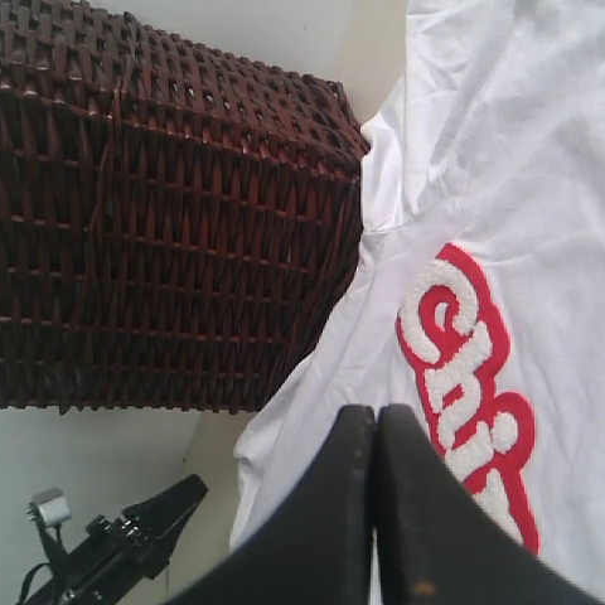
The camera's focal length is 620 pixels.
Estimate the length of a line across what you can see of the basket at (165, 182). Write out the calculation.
True size ≈ 32.1 cm
Edge pixels: (164, 407), (169, 34)
Size in the image = √((169 - 164)² + (407 - 34)²) = 373 px
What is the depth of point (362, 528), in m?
0.077
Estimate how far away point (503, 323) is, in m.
0.327
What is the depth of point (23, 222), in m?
0.419
